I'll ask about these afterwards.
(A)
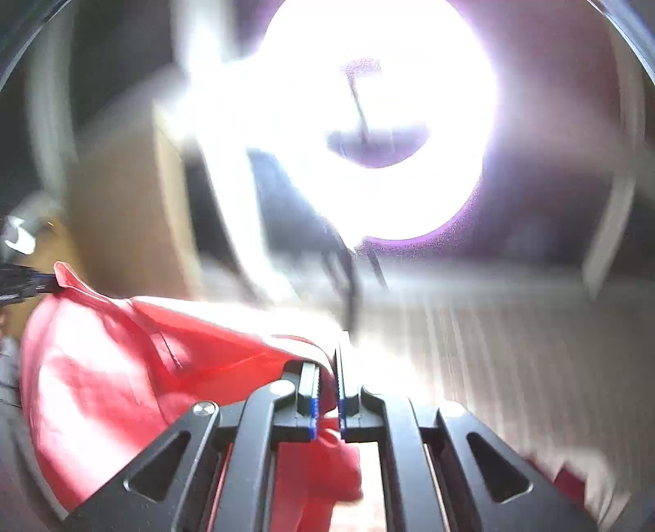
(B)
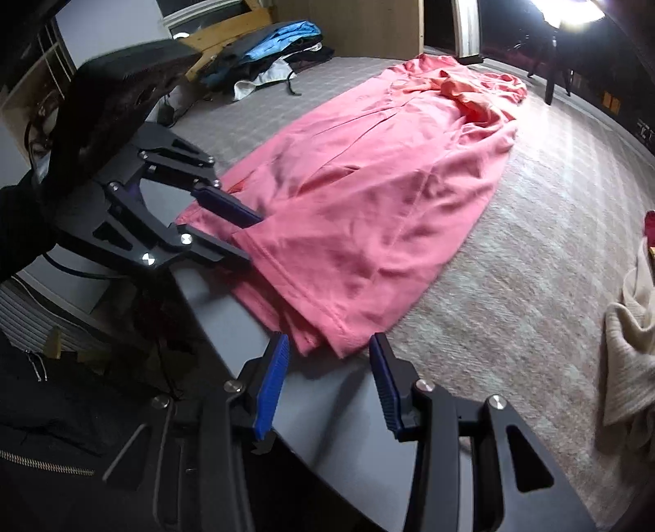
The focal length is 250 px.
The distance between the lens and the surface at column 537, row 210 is 14.2 cm.
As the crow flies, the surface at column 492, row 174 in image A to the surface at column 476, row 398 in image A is 38.8 cm.
